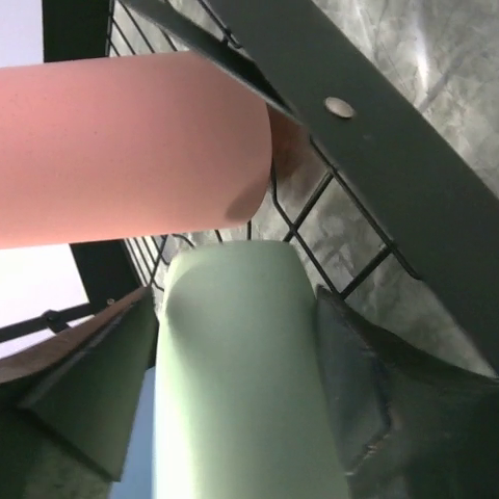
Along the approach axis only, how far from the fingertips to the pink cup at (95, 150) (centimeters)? 3.5 cm from the fingertips.
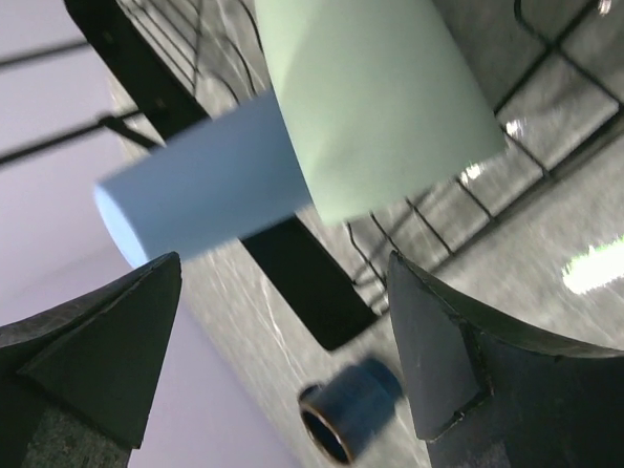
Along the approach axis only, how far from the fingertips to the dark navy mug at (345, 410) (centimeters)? 1.3 cm from the fingertips.
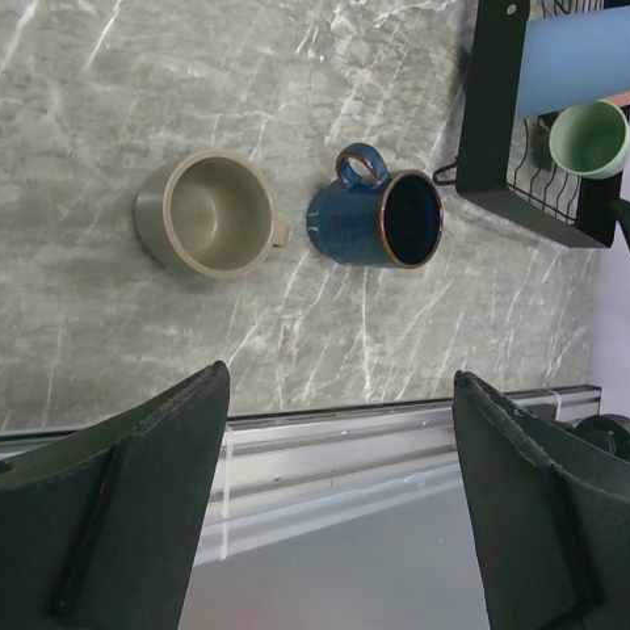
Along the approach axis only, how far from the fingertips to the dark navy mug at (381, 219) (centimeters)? 16.4 cm from the fingertips.
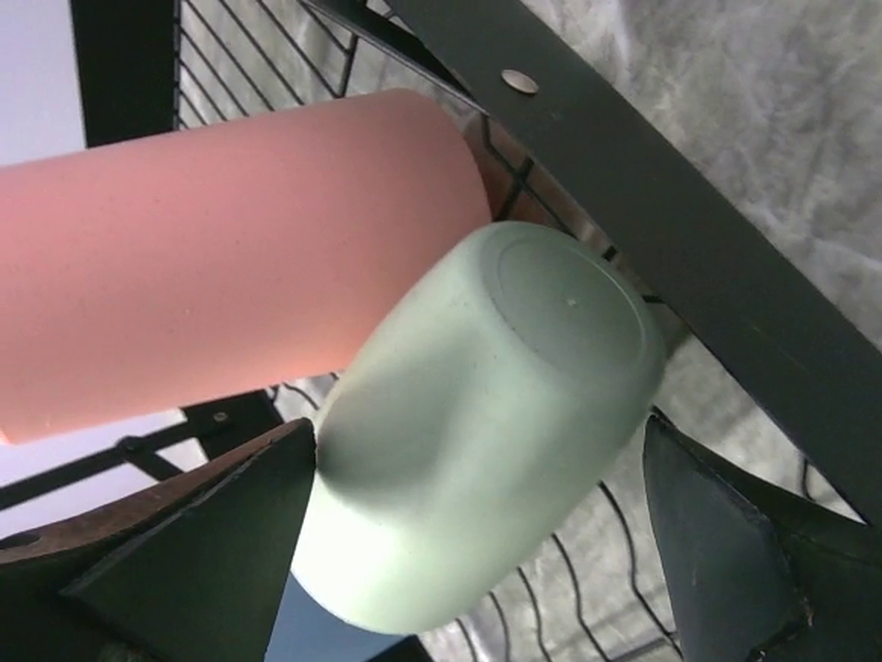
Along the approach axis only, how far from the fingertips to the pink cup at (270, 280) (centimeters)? 2.7 cm from the fingertips.
